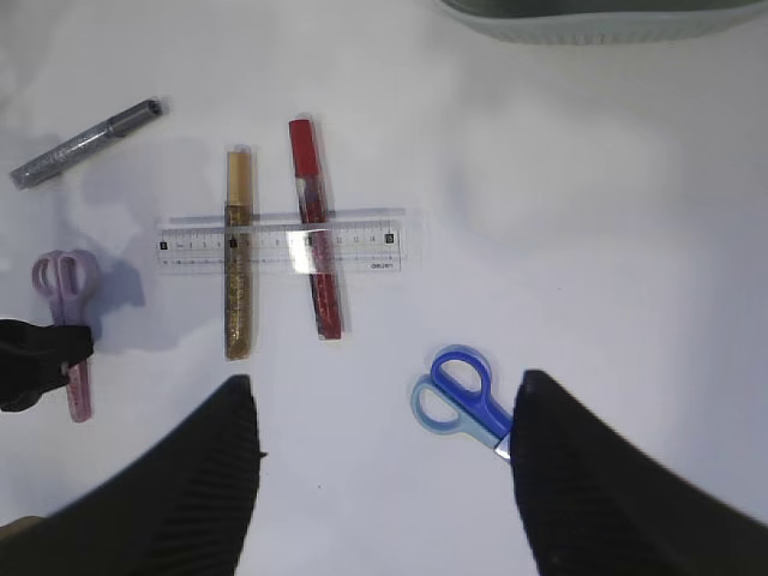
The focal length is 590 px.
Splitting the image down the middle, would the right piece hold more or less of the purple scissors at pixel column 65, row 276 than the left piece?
less
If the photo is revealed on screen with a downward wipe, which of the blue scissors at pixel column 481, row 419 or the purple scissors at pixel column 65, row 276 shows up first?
the purple scissors
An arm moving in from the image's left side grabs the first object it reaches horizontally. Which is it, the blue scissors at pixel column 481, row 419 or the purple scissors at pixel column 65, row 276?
the purple scissors
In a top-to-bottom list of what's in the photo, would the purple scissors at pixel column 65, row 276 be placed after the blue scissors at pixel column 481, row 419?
no
